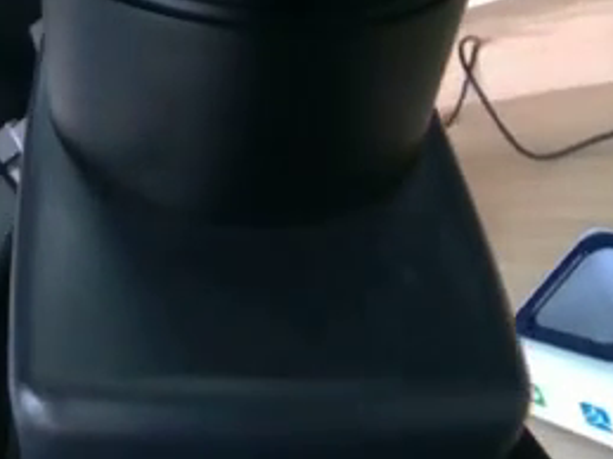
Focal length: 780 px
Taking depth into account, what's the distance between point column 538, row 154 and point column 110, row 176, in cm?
Around 74.7 cm, point to point.
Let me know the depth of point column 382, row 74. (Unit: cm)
It's about 6.5 cm away.
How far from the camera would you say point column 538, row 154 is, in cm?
That's 77.8 cm.
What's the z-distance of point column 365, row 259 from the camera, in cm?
Its depth is about 6.9 cm.
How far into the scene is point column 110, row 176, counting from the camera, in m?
About 0.069 m from the camera.
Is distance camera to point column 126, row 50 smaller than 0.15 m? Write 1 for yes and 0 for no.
1
